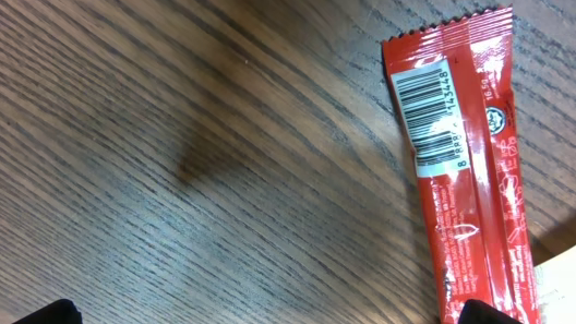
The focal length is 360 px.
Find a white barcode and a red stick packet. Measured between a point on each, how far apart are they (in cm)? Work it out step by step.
White barcode: pixel (430, 108), depth ≈ 10.4 cm
Red stick packet: pixel (447, 60), depth ≈ 10.0 cm
Difference in the image plane ≈ 1.3 cm
Depth difference = 10.4 - 10.0 = 0.4 cm
Total distance = sqrt(difference in the image plane^2 + depth difference^2) = sqrt(1.3^2 + 0.4^2) = 1.4 cm
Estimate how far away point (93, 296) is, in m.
0.149
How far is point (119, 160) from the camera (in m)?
0.125
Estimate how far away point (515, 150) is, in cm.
10.6
